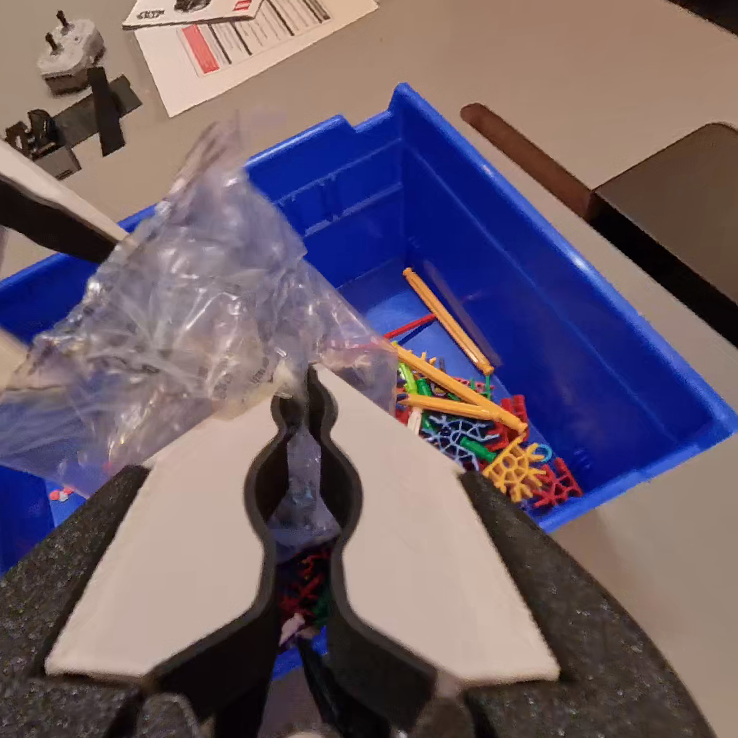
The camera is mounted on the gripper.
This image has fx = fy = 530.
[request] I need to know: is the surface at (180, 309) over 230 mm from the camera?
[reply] No
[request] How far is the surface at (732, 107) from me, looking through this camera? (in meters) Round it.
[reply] About 0.39 m from the camera.
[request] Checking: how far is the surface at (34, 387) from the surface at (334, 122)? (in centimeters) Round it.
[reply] It comes to 21 cm.
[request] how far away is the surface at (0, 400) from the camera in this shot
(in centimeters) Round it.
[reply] About 11 cm.
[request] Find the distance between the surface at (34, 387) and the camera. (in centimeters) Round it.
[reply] It's roughly 11 cm from the lens.
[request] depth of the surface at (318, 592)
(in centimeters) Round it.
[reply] Around 24 cm.
